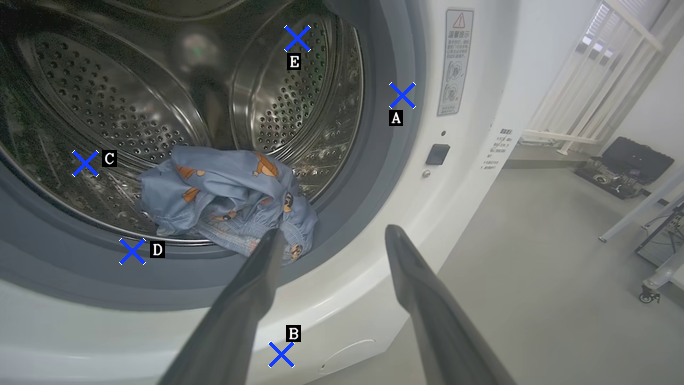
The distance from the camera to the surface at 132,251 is 24.3 cm.
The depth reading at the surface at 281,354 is 33.2 cm.
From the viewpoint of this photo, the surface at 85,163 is 40.0 cm away.
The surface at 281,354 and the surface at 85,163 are 43.0 cm apart.
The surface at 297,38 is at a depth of 46.1 cm.
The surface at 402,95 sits 20.2 cm from the camera.
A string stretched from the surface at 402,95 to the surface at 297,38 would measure 36.0 cm.
